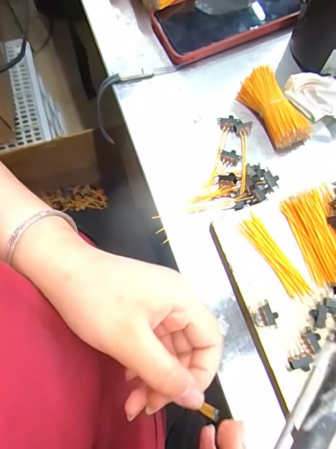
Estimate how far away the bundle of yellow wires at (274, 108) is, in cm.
32.5
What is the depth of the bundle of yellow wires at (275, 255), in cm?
27.6
